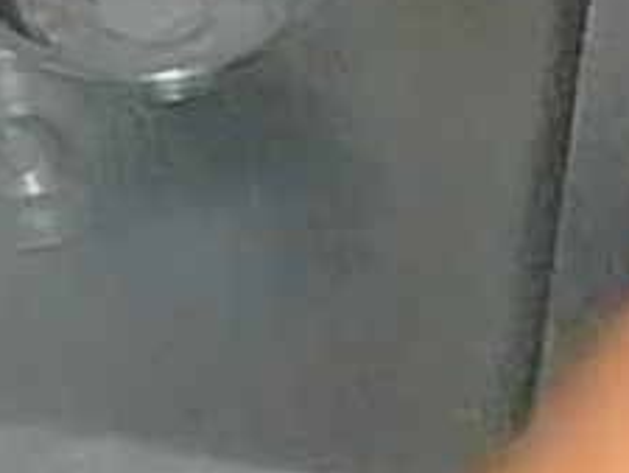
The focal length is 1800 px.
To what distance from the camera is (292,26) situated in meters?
0.754

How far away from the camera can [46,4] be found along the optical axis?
0.799m

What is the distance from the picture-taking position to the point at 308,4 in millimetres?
759

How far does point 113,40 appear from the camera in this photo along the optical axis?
2.670ft

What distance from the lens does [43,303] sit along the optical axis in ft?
2.663

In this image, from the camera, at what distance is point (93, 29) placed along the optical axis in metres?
0.806

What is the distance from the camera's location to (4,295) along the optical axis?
80.6cm

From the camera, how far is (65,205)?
81.0 cm

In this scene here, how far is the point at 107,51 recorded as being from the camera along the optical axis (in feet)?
2.656

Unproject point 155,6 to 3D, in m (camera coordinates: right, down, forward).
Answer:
(-0.073, -0.105, 0.826)
